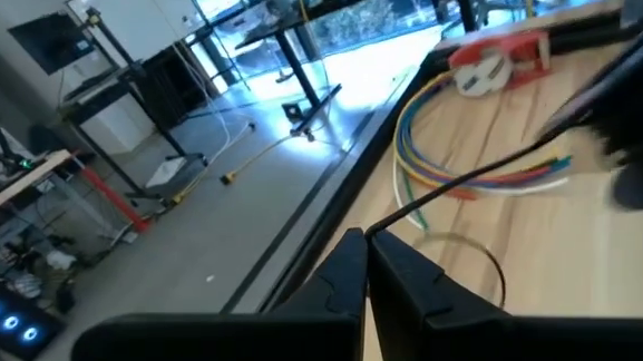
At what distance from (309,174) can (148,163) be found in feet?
7.031

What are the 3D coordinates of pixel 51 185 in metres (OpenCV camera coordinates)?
(-2.073, 0.039, 2.789)

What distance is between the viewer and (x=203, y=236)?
2.321 meters

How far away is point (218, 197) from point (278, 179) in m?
0.530

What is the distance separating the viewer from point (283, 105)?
3312 millimetres

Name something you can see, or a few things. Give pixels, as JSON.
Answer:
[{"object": "cord", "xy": [389, 221]}, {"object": "strand", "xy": [470, 183]}]

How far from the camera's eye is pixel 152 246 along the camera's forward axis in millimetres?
2561

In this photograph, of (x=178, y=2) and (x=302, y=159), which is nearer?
(x=302, y=159)

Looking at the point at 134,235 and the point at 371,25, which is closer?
the point at 134,235

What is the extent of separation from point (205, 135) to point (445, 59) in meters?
3.699

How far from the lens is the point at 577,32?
0.526 m

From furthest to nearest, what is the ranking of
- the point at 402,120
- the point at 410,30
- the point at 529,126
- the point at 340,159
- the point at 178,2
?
the point at 178,2
the point at 410,30
the point at 340,159
the point at 402,120
the point at 529,126

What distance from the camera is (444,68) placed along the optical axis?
0.646 m

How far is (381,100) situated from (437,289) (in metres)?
2.733

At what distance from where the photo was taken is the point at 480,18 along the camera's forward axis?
241.8 cm

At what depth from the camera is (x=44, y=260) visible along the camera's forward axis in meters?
2.944

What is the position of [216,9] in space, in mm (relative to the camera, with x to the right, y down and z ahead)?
(-1155, -1889, 4015)

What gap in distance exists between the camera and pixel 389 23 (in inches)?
135.12
